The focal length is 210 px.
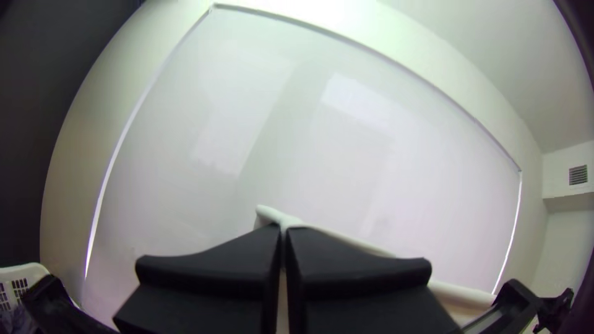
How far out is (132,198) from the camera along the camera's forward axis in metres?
0.61

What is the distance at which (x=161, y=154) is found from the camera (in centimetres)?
63.3

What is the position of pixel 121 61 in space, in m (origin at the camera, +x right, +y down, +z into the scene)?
(-0.775, -0.529, 0.708)

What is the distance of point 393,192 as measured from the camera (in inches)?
24.12

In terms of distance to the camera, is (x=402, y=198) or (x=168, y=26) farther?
(x=168, y=26)

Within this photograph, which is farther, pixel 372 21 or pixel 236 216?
pixel 372 21

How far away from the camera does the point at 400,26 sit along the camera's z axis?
0.71m

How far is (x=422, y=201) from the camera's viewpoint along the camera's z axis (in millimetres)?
606

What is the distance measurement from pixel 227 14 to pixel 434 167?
104.3 cm

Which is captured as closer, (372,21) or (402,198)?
(402,198)

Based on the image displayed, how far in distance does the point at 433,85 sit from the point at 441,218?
1.759 feet

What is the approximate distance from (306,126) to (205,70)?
16.82 inches

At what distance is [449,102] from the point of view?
66.3 cm

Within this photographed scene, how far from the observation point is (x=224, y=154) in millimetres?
632

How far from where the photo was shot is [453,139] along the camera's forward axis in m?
0.64

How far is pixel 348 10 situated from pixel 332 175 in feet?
2.48

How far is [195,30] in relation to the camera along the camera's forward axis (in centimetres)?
72.2

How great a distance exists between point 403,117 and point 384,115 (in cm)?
8.1

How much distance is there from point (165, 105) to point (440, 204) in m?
1.05

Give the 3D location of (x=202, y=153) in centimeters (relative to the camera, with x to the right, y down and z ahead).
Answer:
(-25.0, -5.6, 63.3)

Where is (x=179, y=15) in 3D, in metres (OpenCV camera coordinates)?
(-0.500, -0.761, 0.745)
